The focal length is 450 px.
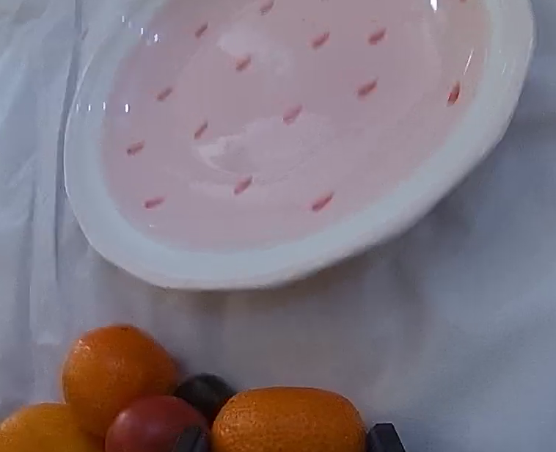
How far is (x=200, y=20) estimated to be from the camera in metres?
0.218

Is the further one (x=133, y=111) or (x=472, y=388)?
(x=133, y=111)

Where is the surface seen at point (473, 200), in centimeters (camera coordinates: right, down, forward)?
(5.8, -0.9, 12.6)

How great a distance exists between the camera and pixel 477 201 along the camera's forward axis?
0.125 meters

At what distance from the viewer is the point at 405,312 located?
0.126m

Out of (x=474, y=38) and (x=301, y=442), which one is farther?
(x=474, y=38)

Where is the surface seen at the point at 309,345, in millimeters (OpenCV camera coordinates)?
(10, 37, 138)

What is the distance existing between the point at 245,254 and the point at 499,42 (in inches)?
4.19

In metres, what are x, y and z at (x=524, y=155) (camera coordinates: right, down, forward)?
(0.073, -0.024, 0.122)

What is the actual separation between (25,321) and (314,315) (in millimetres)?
152

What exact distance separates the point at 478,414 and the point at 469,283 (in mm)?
37

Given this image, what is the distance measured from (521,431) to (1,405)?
23.2 cm

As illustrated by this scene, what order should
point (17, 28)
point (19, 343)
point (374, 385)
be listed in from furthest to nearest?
point (17, 28)
point (19, 343)
point (374, 385)

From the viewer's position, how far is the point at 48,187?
0.221m

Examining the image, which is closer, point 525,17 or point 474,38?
point 525,17

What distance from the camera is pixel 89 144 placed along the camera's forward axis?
20.0 centimetres

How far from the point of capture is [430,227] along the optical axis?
5.14 inches

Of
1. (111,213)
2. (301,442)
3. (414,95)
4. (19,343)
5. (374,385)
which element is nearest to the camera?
(301,442)

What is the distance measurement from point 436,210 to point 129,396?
11.3 centimetres

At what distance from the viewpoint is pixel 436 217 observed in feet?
0.428

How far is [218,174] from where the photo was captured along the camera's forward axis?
0.182m

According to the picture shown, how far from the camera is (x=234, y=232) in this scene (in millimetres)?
162

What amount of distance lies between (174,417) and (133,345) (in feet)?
0.111
